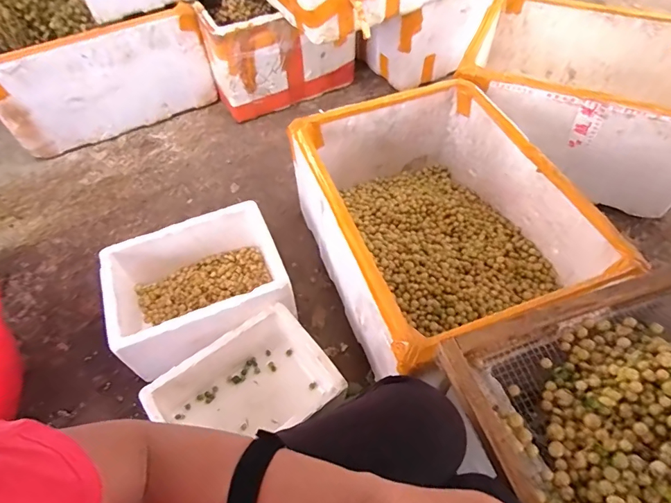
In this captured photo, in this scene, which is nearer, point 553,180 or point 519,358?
point 519,358

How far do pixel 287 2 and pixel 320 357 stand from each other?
2.807 ft

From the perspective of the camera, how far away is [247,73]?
3.891 feet

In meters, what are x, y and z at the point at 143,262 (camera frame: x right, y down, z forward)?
(-0.410, 0.024, 0.915)

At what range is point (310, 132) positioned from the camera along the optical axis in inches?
35.71

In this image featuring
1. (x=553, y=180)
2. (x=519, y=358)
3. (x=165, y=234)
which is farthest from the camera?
(x=165, y=234)

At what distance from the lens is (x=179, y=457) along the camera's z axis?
333 mm

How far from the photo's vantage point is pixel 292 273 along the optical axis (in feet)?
3.34

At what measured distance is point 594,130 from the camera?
95.8cm

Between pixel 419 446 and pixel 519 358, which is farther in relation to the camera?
pixel 519 358

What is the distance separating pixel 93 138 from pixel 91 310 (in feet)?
1.84

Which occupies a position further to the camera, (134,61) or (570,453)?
(134,61)

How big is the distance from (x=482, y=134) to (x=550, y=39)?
508 mm

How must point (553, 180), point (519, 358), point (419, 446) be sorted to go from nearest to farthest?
point (419, 446), point (519, 358), point (553, 180)

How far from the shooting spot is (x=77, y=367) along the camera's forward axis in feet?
2.92

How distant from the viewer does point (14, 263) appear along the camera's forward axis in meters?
0.99

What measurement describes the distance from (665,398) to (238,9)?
127.5 cm

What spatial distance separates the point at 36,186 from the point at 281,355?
2.608ft

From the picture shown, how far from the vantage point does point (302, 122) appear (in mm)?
881

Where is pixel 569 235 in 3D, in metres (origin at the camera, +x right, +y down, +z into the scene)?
(0.433, -0.030, 0.795)

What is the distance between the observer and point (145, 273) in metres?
0.94

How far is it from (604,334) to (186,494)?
0.55 m

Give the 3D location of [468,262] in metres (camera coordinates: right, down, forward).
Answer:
(0.263, 0.021, 0.850)
